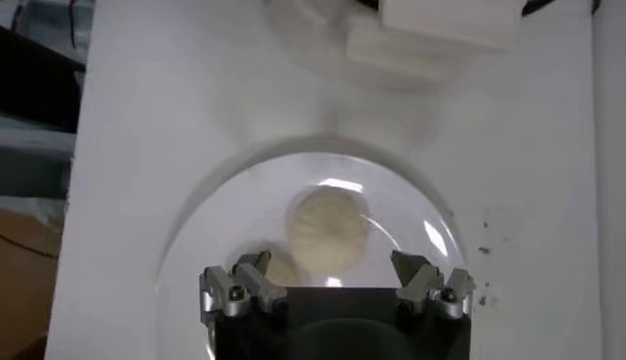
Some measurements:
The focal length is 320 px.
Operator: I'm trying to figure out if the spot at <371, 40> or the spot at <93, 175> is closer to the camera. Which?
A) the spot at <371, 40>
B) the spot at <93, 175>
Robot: A) the spot at <371, 40>
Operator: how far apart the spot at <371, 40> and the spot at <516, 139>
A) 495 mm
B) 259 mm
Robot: B) 259 mm
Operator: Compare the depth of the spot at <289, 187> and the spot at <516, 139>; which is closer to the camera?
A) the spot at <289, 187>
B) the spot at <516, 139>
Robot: A) the spot at <289, 187>
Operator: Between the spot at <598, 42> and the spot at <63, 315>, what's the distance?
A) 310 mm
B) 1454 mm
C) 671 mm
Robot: C) 671 mm
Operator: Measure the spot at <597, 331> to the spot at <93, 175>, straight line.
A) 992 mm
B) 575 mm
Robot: B) 575 mm
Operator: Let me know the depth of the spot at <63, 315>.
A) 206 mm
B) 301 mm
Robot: B) 301 mm
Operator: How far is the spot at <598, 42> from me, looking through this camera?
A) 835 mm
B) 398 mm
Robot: B) 398 mm
